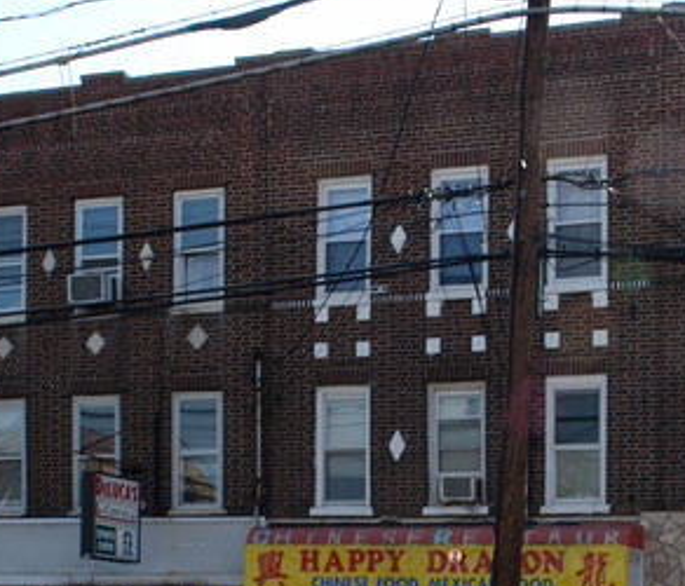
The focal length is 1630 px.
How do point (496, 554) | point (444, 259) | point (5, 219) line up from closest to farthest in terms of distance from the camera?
point (496, 554) < point (444, 259) < point (5, 219)

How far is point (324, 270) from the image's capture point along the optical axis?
2378cm

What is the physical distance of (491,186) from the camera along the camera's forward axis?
20.7 meters

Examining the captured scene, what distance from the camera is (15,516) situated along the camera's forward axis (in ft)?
84.1

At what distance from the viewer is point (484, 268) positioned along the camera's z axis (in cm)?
2250

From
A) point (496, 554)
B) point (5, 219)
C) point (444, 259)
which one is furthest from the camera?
point (5, 219)

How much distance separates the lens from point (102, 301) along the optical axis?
2499 centimetres

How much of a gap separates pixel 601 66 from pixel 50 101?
9.19 m

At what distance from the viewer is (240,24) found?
16074 millimetres

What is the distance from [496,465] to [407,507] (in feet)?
4.82

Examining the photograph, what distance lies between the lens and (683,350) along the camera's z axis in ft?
69.3

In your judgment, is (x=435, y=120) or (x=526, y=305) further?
(x=435, y=120)

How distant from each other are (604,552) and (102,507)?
711cm

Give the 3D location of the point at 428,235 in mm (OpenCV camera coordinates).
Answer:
(1204, -803, 22943)

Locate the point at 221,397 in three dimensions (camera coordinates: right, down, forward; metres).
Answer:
(-1.79, 1.56, 24.41)

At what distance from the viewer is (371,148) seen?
23607 millimetres

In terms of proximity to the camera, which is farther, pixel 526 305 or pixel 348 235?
pixel 348 235

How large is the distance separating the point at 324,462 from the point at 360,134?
476cm

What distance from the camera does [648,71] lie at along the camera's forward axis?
21.9 m

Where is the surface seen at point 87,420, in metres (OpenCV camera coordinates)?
(-3.93, 1.99, 25.49)

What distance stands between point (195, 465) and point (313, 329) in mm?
2880

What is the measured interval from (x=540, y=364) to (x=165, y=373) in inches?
236

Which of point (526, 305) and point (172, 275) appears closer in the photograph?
point (526, 305)
